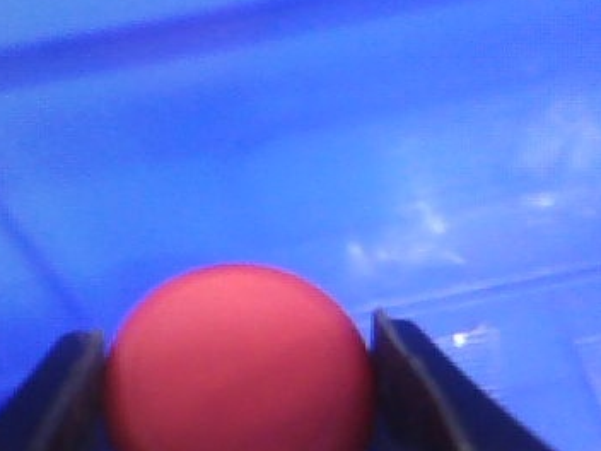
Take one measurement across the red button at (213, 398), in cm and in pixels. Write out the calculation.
Physical size: about 3.3 cm
Edge pixels: (105, 398), (373, 398)
Size in pixels = 373 - 105 = 268 px
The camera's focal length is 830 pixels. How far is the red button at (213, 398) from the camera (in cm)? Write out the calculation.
Distance from the camera = focal length * physical size / size in pixels = 830 * 3.3 / 268 = 10.2 cm
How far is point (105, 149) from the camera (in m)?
0.128
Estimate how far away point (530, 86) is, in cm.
13.3
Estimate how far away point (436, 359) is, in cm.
10.0
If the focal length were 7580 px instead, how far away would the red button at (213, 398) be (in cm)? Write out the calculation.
Distance from the camera = focal length * physical size / size in pixels = 7580 * 3.3 / 268 = 93.3 cm
